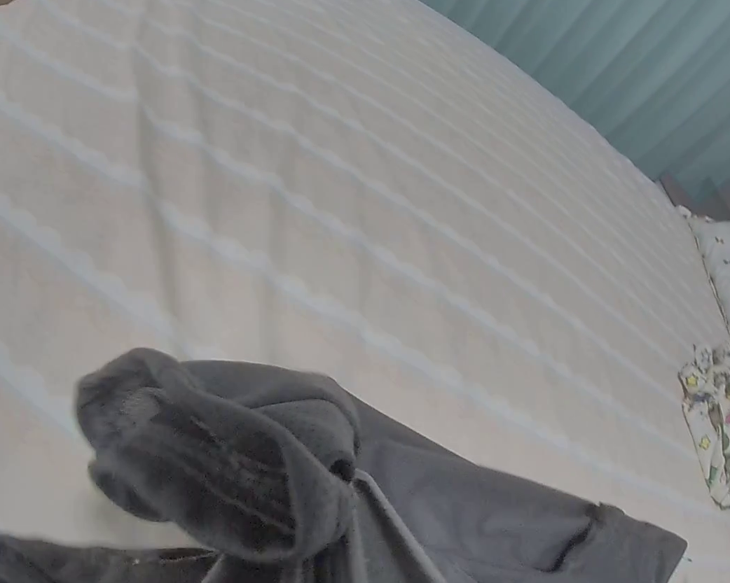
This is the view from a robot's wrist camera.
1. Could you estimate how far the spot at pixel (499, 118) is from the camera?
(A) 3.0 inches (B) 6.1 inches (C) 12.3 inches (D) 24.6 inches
D
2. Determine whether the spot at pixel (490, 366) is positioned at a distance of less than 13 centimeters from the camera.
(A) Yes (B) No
B
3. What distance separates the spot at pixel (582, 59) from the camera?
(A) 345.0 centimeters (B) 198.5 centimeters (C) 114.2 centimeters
C
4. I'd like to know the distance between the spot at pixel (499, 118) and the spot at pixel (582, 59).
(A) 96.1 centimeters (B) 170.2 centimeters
A
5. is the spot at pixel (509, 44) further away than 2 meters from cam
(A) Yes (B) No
B
